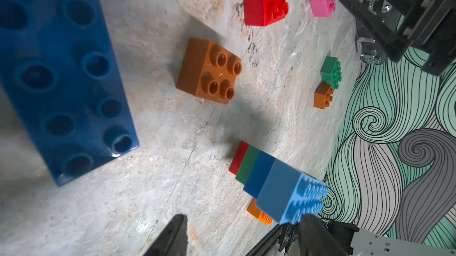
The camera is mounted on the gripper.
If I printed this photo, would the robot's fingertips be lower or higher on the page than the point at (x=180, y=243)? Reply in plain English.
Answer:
In the photo, the robot's fingertips appear higher than the point at (x=180, y=243).
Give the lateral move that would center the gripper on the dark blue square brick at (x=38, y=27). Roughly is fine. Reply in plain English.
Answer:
Roughly 61mm to the left for the dark blue square brick at (x=38, y=27).
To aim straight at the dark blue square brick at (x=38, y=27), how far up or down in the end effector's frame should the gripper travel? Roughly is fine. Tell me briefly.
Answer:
82mm up relative to the gripper axis.
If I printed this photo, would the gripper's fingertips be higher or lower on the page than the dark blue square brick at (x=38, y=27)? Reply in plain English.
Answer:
The gripper's fingertips are lower in the photo.
